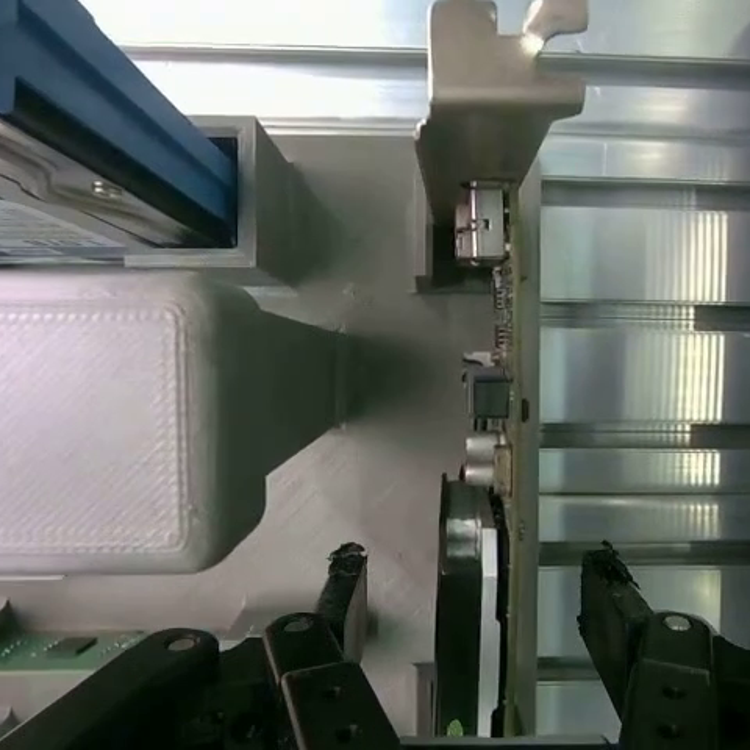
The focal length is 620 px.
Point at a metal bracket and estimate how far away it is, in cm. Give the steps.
Position in the image: (492, 102)
Edges: (430, 112), (578, 112)
Size in the image = 578 - 430 = 148 px
Real size ~ 1.9 cm
Distance from the camera = focal length * real size / size in the image = 620 * 1.9 / 148 = 8.0 cm
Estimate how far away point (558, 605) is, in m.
0.208
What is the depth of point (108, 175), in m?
0.105
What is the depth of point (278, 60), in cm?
19.6
